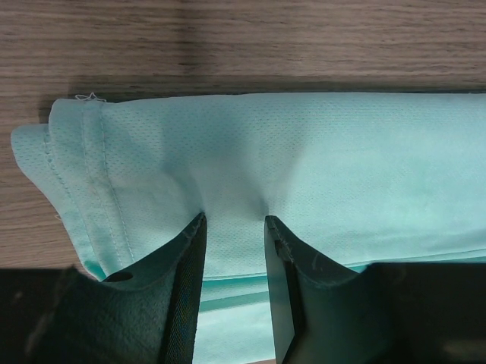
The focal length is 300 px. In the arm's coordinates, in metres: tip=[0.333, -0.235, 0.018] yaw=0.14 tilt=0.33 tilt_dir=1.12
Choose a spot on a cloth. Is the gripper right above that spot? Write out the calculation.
Cloth: at (373, 176)
Spot straight below the gripper: (237, 220)
Gap right in the image ≈ 0.071 m
Gap up in the image ≈ 0.018 m
Image right, in the arm's axes = (cos(yaw), sin(yaw)) = (cos(0.14), sin(0.14)) = (0.990, 0.140)
Image up, in the arm's axes = (-sin(yaw), cos(yaw)) = (-0.140, 0.990)
Move = gap right × image right + gap up × image up = 0.071 × (0.990, 0.140) + 0.018 × (-0.140, 0.990) = (0.068, 0.028) m
Target = tip + move = (0.333, -0.235) + (0.068, 0.028) = (0.401, -0.207) m
Distance to move = √(0.068² + 0.028²) = 0.074 m
Lined up (within 0.02 m)? 0.074 ≥ 0.02, so no
